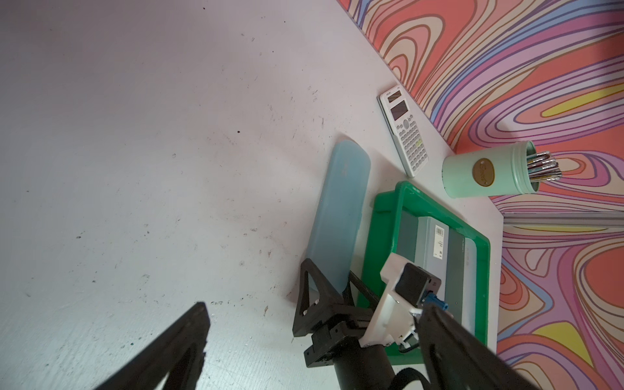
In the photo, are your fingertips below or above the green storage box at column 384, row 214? below
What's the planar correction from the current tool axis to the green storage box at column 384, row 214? right: 11.8 cm, down: 10.5 cm
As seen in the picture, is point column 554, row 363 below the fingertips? yes
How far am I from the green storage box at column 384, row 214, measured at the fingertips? 28.8 cm
